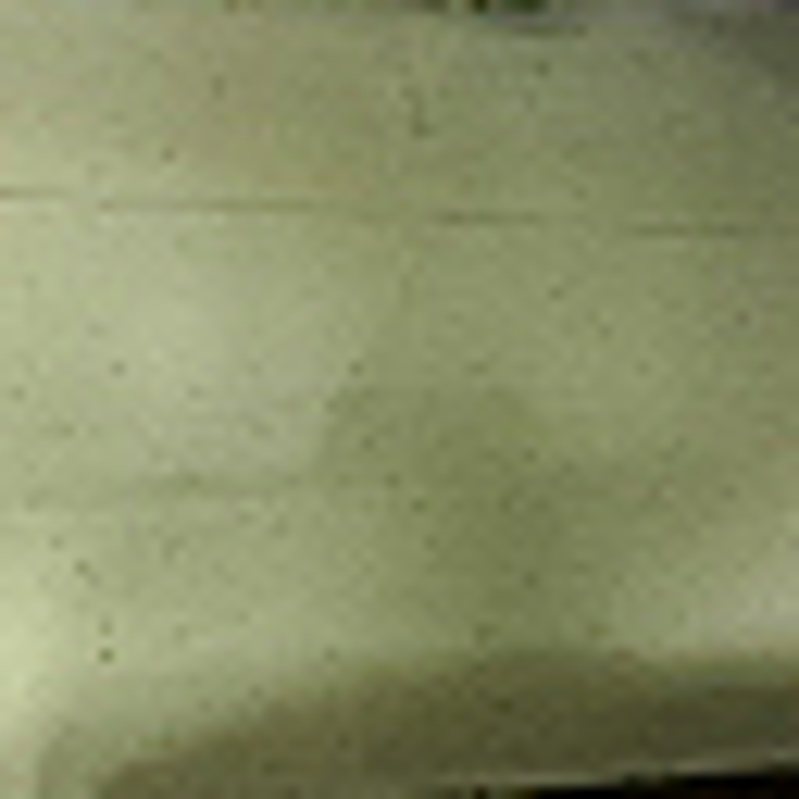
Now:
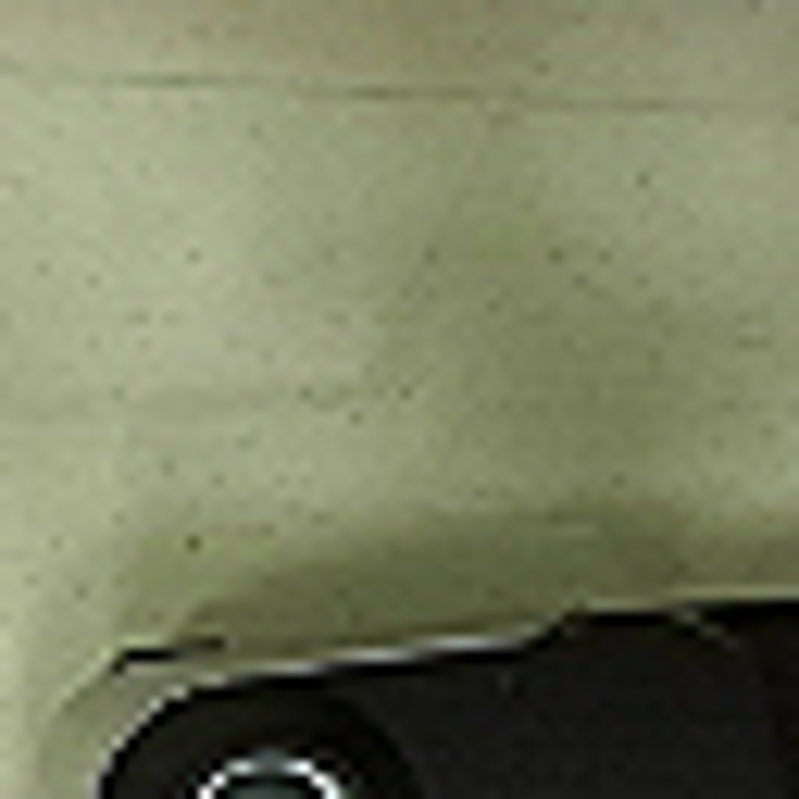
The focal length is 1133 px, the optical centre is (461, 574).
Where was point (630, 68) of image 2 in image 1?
[563, 192]
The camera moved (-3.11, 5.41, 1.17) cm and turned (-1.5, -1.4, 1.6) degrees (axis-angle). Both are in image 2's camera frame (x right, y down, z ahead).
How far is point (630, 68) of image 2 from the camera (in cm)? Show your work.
In image 1: (563, 192)
Lens distortion: small
Without the rotation = (563, 192) rotated by (1.5, 1.4, -1.6) degrees = (581, 155)
Disparity in y = 155 - 68 = 87 px
Pixels from centre = 155 - 574 = -419 px
Depth = (focal length × move down - pixels from centre × move ahead) / disparity = (1133 × 5.41 - (-419) × 1.17) / 87 = (6129.53 - (-490.23)) / 87 = 6619.76 / 87 = 76.1 cm
